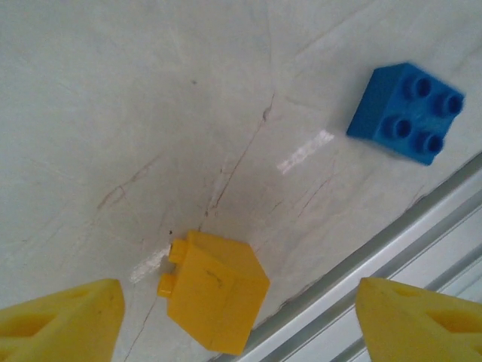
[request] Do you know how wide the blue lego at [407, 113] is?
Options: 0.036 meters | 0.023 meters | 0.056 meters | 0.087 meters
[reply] 0.036 meters
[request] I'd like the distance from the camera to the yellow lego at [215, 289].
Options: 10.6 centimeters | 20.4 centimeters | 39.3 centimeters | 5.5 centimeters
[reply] 10.6 centimeters
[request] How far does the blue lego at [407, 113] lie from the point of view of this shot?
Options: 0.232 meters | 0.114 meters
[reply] 0.114 meters
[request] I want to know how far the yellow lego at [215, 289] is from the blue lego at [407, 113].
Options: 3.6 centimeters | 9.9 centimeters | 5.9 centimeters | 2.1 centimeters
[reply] 9.9 centimeters
